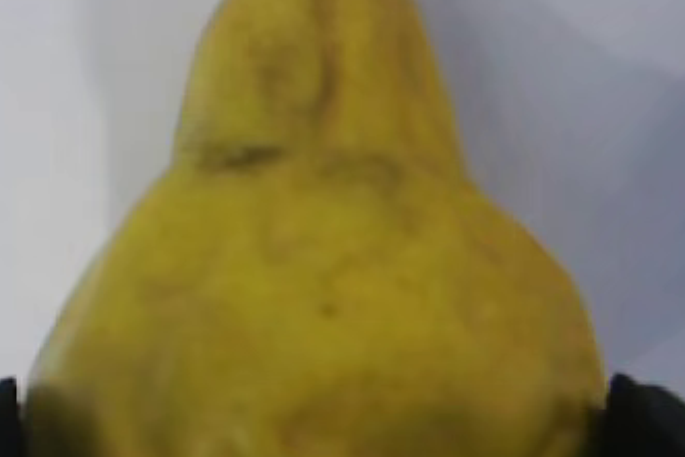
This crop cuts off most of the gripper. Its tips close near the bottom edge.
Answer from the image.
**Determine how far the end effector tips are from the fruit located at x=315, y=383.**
2.5 centimetres

